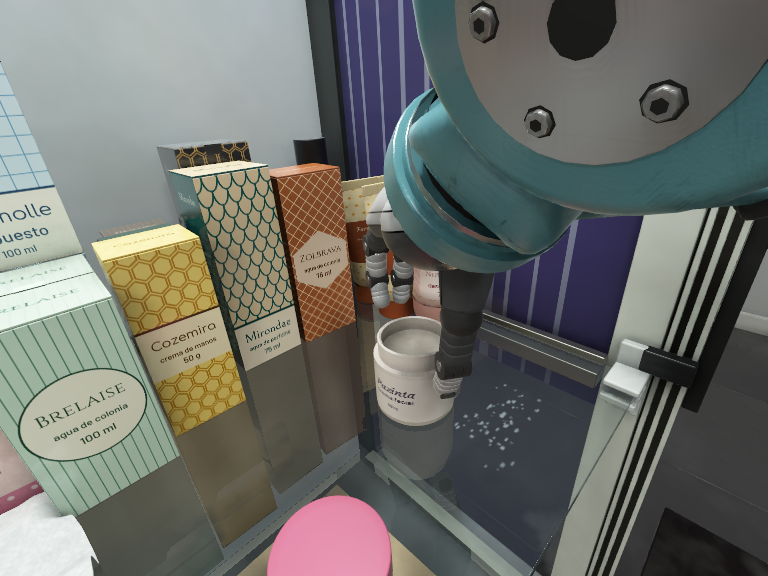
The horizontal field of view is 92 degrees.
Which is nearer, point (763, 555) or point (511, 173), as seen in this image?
point (511, 173)

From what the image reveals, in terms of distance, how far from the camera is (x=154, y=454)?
0.241 meters

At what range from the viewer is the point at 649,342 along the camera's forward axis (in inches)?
11.45

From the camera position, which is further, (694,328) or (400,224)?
(694,328)

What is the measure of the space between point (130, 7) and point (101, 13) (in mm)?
25

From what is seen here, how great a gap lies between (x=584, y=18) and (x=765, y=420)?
2.137 meters

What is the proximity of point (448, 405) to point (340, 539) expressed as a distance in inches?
4.53

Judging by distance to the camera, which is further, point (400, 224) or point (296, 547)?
point (296, 547)

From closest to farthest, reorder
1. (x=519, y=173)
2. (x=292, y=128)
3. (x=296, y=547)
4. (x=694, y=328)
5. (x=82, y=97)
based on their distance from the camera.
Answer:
(x=519, y=173), (x=296, y=547), (x=694, y=328), (x=82, y=97), (x=292, y=128)

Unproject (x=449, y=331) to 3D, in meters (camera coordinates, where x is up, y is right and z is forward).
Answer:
(-0.023, 0.034, 0.195)

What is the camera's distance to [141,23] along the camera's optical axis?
1.096 feet

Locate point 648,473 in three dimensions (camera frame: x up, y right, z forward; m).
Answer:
(-0.164, 0.234, 0.328)

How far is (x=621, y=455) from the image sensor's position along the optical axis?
342 millimetres

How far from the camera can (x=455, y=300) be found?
186 mm

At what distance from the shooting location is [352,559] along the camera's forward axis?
17.5 cm

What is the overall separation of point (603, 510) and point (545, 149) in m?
0.446

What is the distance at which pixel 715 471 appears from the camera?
1.292m

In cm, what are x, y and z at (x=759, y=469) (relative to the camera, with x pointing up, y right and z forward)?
(-63.1, 130.4, 128.9)

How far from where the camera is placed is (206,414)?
0.279 metres

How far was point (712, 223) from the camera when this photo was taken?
23.8cm

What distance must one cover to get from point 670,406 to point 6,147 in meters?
0.503

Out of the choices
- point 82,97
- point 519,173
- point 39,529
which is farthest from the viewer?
point 82,97

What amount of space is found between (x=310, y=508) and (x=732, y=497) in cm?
164.7
